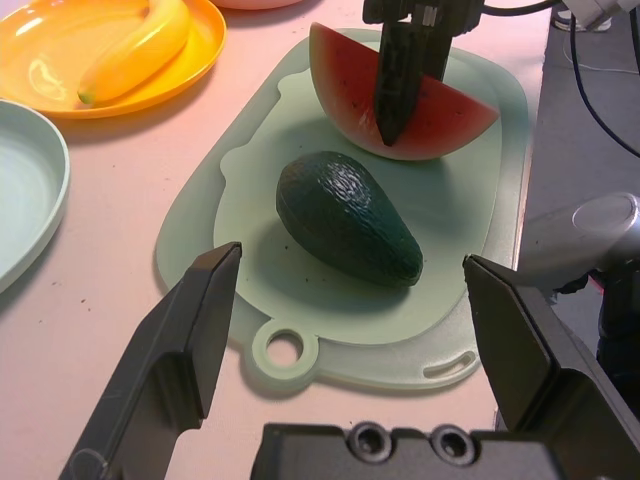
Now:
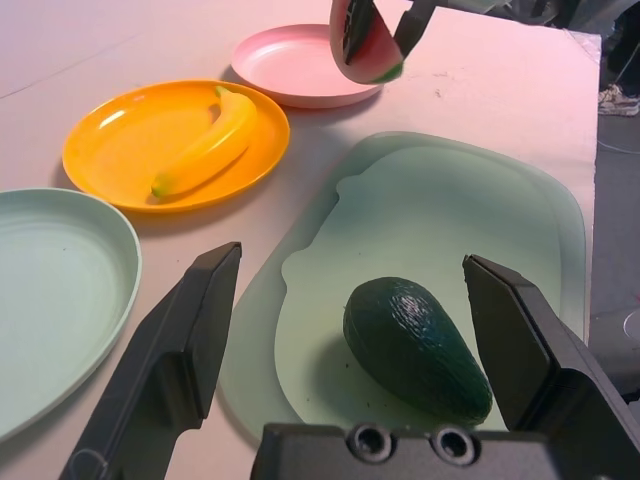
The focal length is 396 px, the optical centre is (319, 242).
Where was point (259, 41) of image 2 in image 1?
out of view
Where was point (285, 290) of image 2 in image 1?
[224, 183]
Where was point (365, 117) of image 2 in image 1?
[309, 16]
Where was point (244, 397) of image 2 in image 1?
hidden
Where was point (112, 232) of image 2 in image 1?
[36, 137]
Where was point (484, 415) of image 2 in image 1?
[414, 275]
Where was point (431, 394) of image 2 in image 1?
[360, 255]
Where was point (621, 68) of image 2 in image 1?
out of view
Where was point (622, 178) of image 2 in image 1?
[589, 97]
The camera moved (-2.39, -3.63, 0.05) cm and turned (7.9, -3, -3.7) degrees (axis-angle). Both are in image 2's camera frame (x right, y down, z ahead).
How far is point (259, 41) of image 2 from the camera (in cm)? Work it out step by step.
Match in image 1: out of view, so can't triangulate
Depth by eye: about 48.7 cm
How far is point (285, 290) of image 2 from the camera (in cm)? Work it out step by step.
Match in image 1: (224, 183)
Lens distortion: small
With the camera's turn undone = (224, 183) rotated by (-7.9, 3, 3.7) degrees = (249, 233)
Parallax in y = 233 - 290 = -57 px
Pixels from centre = 233 - 242 = -9 px
Depth = (focal length * move down - pixels from centre * move ahead) / parallax = (396 * (-3.63) - (-9) * 0.05) / (-57) = (-1437.48 - (-0.45)) / (-57) = -1437.03 / (-57) = 25.2 cm
